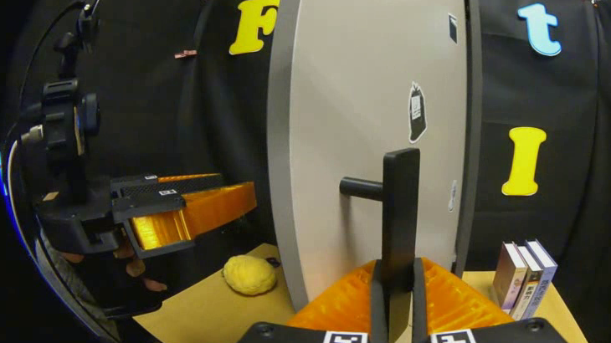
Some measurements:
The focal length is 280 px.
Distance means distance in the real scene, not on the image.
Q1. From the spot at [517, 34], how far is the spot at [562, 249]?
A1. Looks like 103.8cm.

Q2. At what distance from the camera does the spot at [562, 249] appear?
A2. Around 69.9cm.

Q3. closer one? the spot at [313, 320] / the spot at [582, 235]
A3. The nearer one is the spot at [313, 320].

